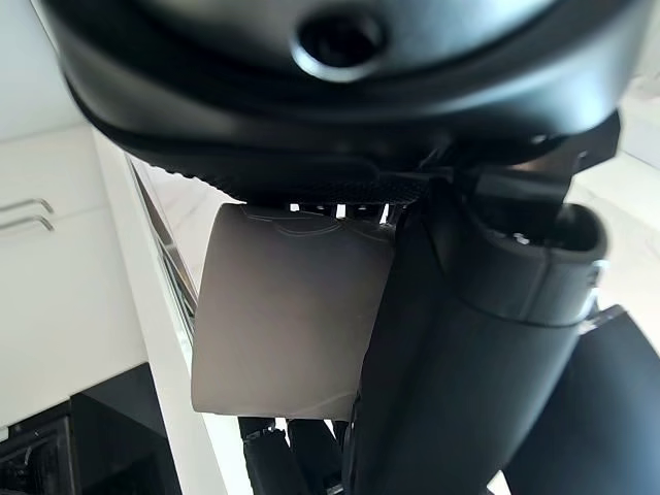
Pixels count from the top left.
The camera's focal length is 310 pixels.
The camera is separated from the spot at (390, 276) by 0.076 m.
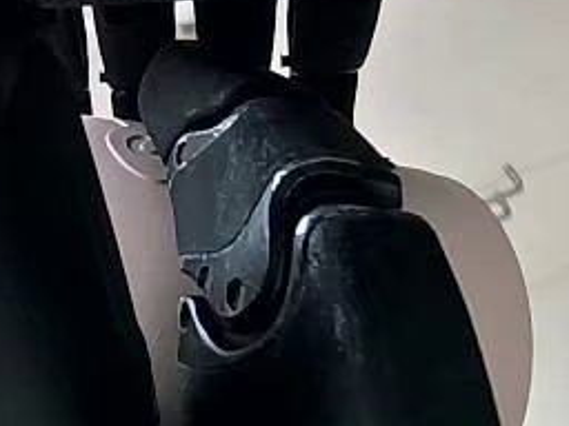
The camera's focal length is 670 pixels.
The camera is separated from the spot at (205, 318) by 0.072 m.
